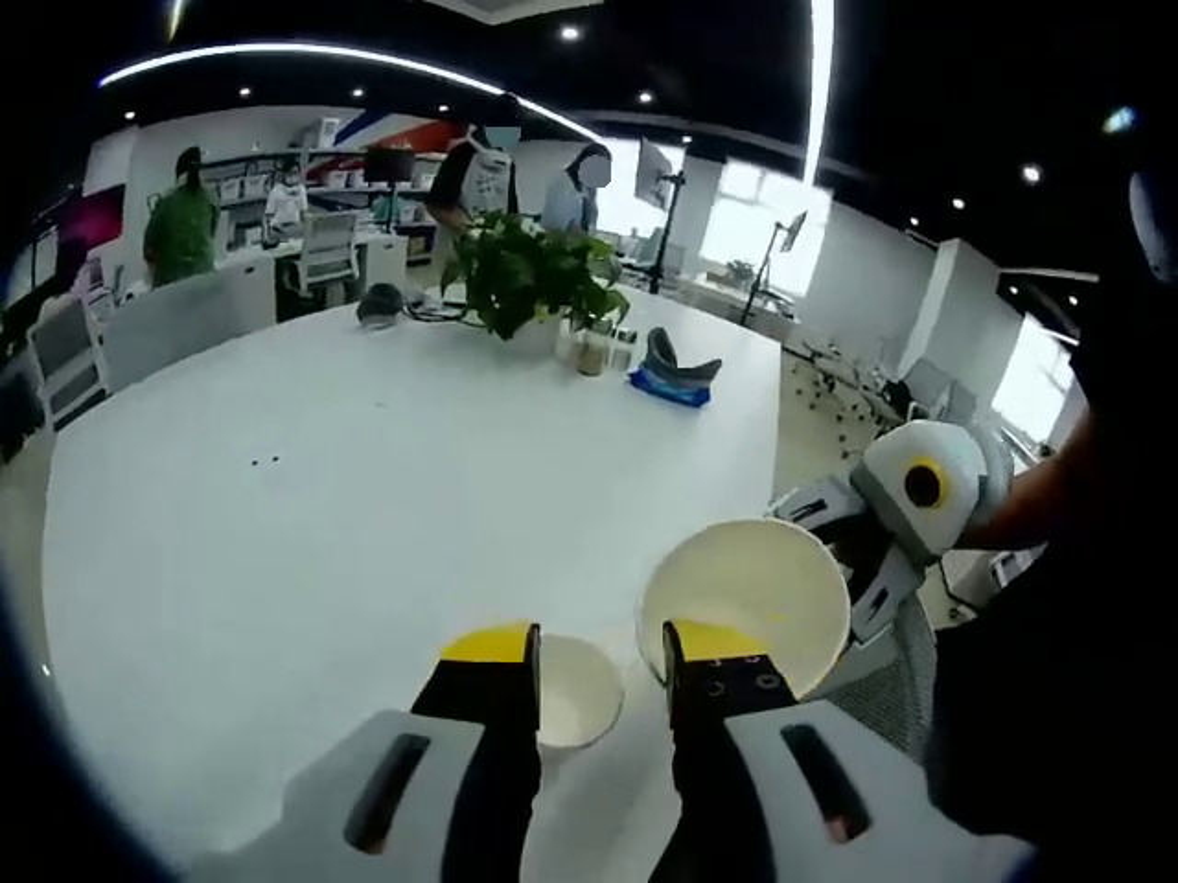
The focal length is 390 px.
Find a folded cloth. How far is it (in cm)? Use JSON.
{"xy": [674, 376], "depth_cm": 78.0}
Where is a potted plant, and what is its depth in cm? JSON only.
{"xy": [531, 276], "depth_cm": 66.7}
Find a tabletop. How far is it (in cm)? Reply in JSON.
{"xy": [332, 516], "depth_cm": 36.1}
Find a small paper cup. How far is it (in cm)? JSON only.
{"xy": [575, 688], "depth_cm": 19.5}
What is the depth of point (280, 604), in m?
0.25
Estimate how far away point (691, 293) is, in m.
3.35
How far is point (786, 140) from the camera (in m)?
3.25
